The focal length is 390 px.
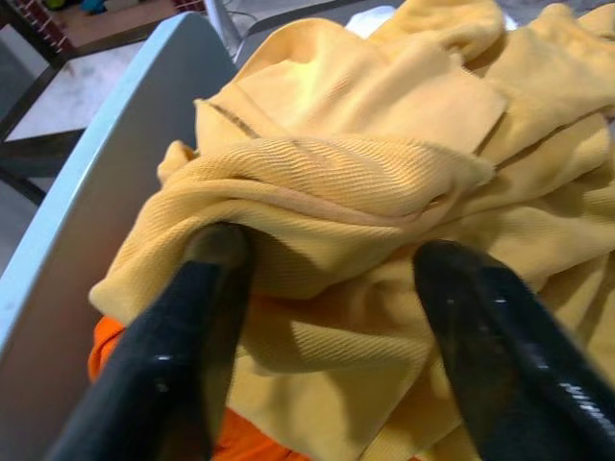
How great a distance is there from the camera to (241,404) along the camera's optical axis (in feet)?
0.43

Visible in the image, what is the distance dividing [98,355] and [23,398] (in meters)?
0.04

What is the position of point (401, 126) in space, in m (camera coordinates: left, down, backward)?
(-0.032, -0.037, -0.139)

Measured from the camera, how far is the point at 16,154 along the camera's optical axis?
0.77 m

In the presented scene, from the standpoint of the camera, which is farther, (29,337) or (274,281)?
(29,337)

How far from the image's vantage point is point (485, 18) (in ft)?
0.63

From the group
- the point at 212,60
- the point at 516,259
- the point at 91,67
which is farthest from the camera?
the point at 91,67

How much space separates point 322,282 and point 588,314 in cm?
10.3

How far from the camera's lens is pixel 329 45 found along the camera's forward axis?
0.19 metres

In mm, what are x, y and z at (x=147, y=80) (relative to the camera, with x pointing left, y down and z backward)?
(124, -114, -297)

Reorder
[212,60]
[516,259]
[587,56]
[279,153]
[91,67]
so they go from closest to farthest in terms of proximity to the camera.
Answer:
[279,153] → [516,259] → [587,56] → [212,60] → [91,67]

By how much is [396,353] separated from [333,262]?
31mm

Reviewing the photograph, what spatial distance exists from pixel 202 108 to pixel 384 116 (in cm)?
10.4

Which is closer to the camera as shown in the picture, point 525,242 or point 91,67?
point 525,242

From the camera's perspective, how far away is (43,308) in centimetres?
20.0

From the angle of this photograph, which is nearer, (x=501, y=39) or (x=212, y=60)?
(x=501, y=39)

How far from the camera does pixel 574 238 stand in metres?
0.14

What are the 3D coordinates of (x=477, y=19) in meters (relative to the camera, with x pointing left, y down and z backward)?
(-0.084, -0.106, -0.197)

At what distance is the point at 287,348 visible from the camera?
0.334 feet

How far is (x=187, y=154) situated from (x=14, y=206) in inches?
39.13

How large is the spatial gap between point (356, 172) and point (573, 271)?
102 mm

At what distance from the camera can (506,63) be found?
0.538 ft

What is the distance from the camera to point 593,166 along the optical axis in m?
0.15
